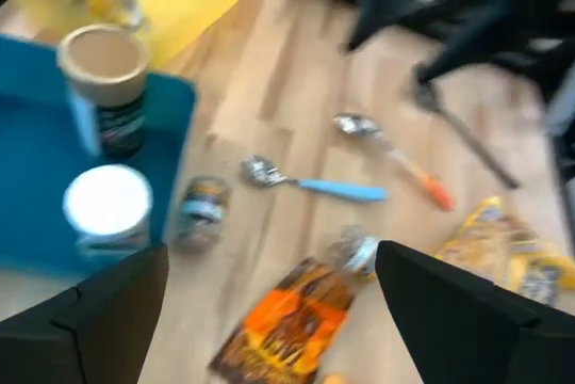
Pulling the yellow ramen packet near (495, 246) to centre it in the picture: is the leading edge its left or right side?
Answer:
left
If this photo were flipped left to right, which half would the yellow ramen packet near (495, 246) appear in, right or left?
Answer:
left
